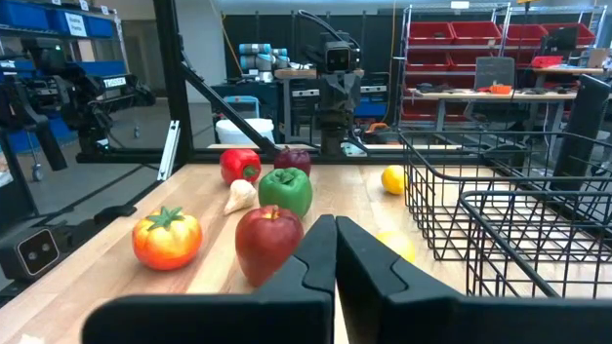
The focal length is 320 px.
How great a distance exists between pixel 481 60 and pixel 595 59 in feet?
3.898

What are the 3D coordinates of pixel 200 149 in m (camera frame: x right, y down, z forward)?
(-0.273, -0.058, 0.818)

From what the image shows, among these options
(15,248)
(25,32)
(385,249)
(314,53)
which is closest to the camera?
(385,249)

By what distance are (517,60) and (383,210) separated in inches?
164.52

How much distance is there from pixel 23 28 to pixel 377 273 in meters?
3.940

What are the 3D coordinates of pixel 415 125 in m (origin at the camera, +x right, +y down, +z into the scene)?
(1.323, -0.566, 3.823)

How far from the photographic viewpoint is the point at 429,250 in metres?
0.418

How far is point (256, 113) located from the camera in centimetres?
274.5

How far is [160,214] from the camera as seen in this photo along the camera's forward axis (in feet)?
1.269

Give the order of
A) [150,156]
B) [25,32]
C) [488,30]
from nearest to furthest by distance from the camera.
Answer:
[150,156] < [25,32] < [488,30]

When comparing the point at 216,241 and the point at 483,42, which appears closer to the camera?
the point at 216,241

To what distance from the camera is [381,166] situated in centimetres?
74.6

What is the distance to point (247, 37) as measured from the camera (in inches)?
160.86

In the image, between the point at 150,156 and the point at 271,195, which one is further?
the point at 150,156

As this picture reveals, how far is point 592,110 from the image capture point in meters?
1.560

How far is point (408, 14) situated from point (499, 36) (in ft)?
3.797

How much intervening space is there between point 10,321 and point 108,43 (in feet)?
14.819

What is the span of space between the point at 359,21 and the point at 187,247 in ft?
13.637

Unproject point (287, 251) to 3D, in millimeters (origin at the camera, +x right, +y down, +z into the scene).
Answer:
(-19, 82, 321)

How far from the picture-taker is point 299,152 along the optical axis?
0.588 meters

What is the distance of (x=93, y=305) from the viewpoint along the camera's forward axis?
0.328 meters

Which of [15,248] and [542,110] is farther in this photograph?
[542,110]

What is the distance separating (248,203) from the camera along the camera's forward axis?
535 millimetres
